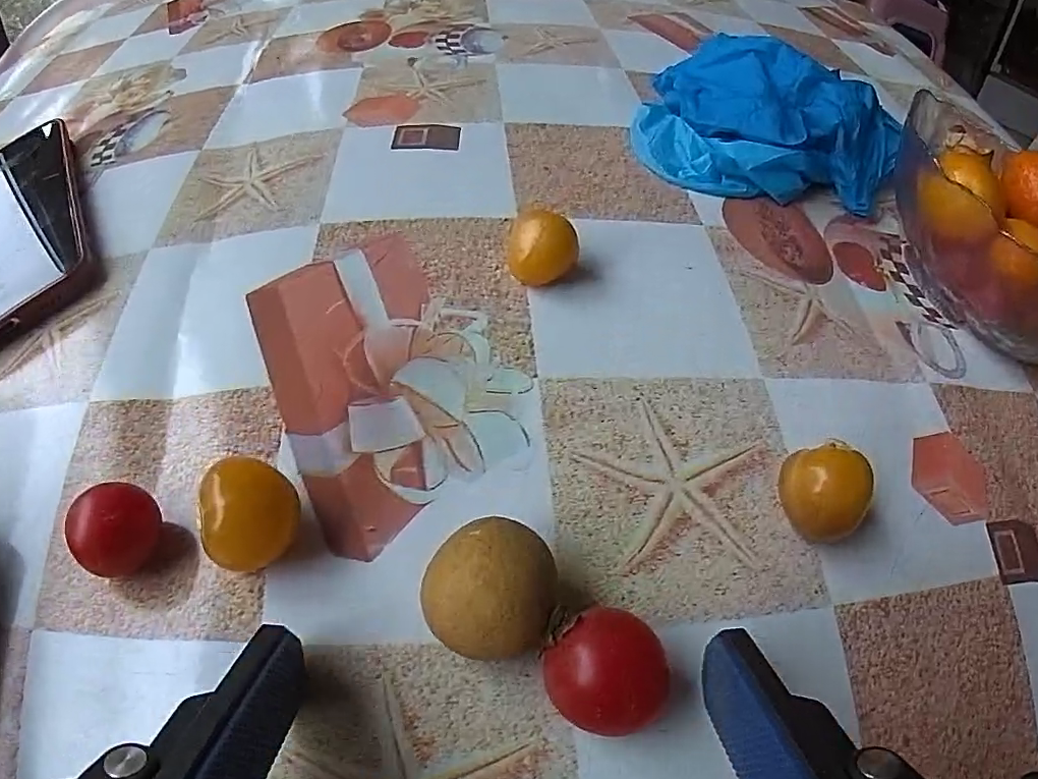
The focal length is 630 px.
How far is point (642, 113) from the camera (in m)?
0.212
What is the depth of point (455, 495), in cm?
13.9
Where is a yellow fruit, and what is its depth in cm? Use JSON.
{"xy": [243, 500], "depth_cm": 11.4}
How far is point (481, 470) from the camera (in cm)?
14.3
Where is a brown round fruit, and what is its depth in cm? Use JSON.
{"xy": [493, 578], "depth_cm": 10.6}
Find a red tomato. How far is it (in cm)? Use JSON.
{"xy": [606, 674], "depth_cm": 10.2}
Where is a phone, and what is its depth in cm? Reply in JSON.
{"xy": [12, 238], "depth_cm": 17.5}
